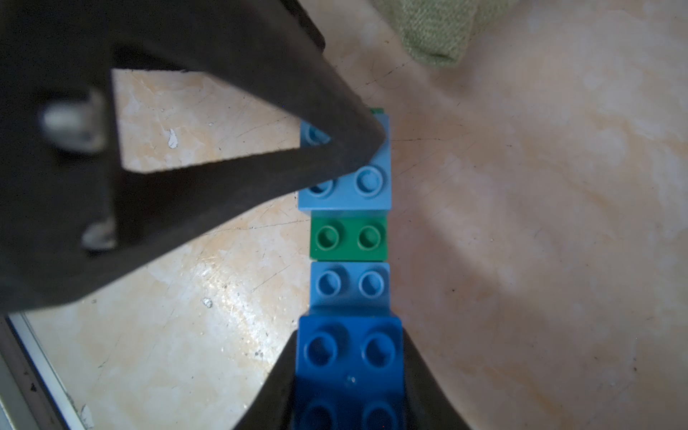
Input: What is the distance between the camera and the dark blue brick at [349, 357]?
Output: About 7.6 centimetres from the camera.
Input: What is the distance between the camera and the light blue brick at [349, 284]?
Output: About 9.4 centimetres from the camera.
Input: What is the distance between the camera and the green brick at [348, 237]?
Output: About 9.9 centimetres from the camera.
